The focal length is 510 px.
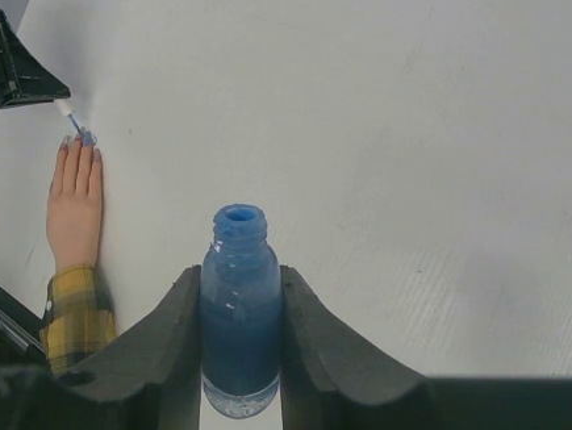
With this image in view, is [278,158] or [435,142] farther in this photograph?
[278,158]

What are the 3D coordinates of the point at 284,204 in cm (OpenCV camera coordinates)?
(-0.2, -1.1, 52.8)

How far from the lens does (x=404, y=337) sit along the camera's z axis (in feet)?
1.520

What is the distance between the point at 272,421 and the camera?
1.643 ft

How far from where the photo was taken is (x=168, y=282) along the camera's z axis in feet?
1.875

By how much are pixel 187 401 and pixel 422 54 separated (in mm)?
467

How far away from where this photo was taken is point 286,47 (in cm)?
55.4

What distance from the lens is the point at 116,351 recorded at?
0.085 m

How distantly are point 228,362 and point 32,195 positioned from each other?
66.3 cm

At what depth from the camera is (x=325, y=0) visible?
0.543 m

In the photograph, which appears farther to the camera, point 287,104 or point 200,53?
point 200,53

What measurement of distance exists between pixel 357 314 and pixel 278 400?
117 millimetres

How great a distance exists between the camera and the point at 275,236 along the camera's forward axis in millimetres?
527

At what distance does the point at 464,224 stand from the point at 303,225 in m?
0.151

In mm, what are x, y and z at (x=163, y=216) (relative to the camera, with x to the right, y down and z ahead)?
(-142, 2, 587)

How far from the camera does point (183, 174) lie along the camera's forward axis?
1.915 ft

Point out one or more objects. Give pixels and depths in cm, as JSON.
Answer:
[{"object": "brush", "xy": [72, 122], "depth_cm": 66.3}, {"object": "open bottle", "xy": [239, 291], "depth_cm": 11.2}]

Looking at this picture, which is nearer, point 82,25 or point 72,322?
point 72,322
